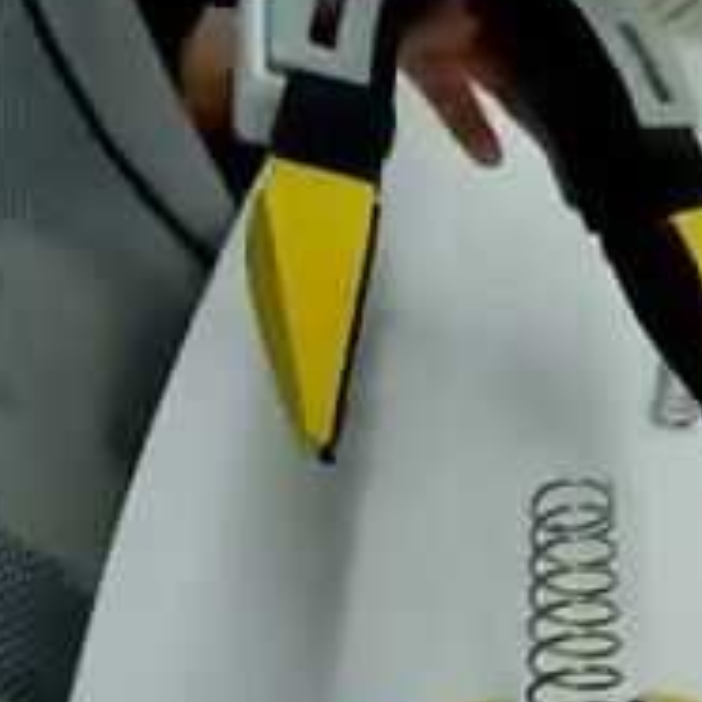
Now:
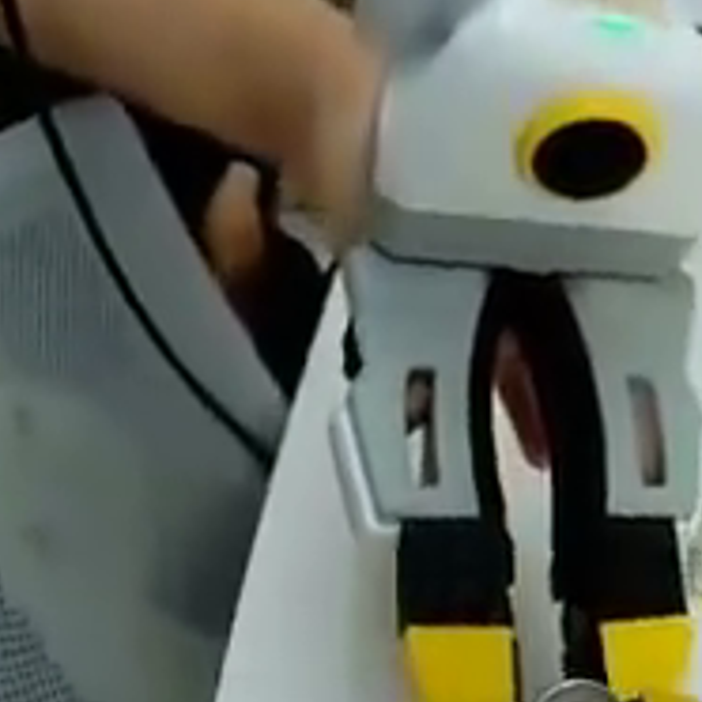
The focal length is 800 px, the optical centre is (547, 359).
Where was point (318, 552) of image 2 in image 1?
[252, 357]
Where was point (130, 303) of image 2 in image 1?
[68, 85]
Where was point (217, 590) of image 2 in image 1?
[141, 400]
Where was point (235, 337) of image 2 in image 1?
[187, 141]
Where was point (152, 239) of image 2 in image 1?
[100, 23]
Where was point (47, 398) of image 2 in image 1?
out of view
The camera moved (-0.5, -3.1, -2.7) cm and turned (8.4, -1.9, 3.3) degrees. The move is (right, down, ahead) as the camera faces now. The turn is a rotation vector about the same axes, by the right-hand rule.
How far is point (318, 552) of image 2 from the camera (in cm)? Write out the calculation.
In image 1: (252, 357)
Lens distortion: too large to triangulate
Depth by eye ≈ 29.8 cm
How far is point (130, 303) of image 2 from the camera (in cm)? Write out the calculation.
In image 1: (68, 85)
Lens distortion: too large to triangulate
Depth by eye ≈ 28.2 cm
